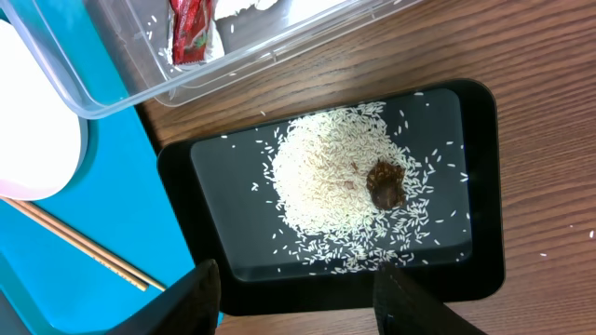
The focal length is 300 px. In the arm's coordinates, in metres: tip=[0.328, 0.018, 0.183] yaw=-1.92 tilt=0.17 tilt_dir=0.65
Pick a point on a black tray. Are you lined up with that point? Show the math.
Black tray: at (209, 171)
Going straight down, the gripper lands at: (327, 138)
Gap right in the image ≈ -0.114 m
Gap up in the image ≈ -0.040 m
Image right, in the arm's axes = (cos(yaw), sin(yaw)) = (cos(-1.92), sin(-1.92)) = (-0.342, -0.940)
Image up, in the arm's axes = (-sin(yaw), cos(yaw)) = (0.940, -0.342)
Move = gap right * image right + gap up * image up = -0.114 * (-0.342, -0.940) + (-0.040) * (0.940, -0.342) = (0.001, 0.121) m
New position = tip + move = (0.328, 0.018) + (0.001, 0.121) = (0.329, 0.139) m
Distance to move = sqrt(0.001^2 + 0.121^2) = 0.121 m
Lined up (within 0.02 m)? 0.121 >= 0.02, so no
